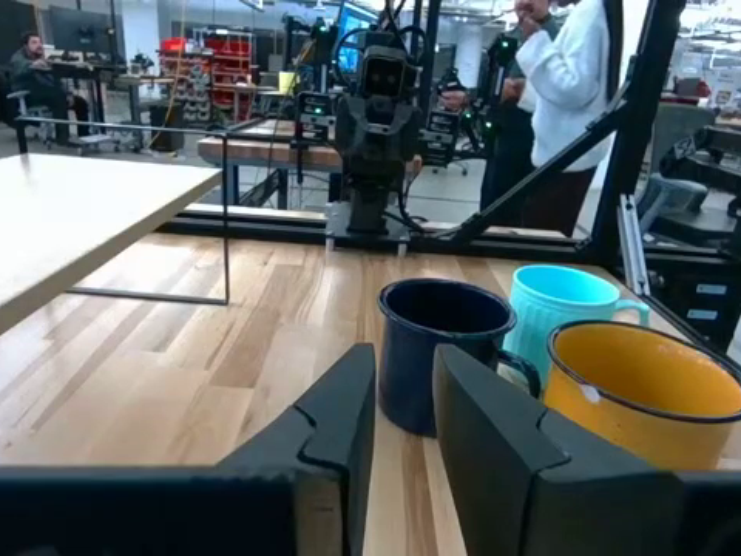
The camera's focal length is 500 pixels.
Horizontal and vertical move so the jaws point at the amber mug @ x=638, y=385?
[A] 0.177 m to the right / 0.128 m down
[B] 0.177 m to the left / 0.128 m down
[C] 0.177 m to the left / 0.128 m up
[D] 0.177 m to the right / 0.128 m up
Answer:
[A]
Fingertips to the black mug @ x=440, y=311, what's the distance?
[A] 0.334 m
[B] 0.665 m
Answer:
[A]
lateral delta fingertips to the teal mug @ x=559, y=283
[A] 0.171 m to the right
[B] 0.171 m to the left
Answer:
[A]
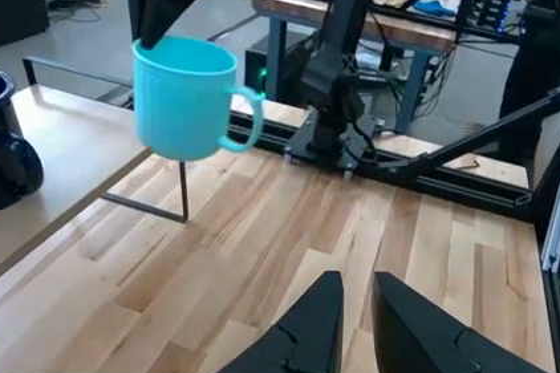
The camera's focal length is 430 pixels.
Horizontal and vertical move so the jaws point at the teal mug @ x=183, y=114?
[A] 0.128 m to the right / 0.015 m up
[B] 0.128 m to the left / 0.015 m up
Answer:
[B]
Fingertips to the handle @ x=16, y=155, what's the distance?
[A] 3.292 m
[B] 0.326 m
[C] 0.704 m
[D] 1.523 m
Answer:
[B]
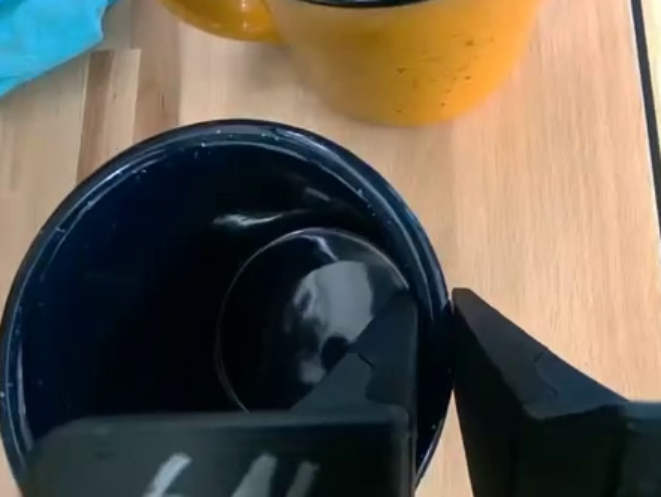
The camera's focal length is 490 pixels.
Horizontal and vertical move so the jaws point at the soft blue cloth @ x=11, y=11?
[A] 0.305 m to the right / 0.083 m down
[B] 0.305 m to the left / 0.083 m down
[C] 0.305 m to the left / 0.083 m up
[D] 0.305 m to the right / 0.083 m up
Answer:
[C]
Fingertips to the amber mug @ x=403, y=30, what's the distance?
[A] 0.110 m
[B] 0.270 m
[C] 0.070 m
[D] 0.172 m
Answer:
[C]
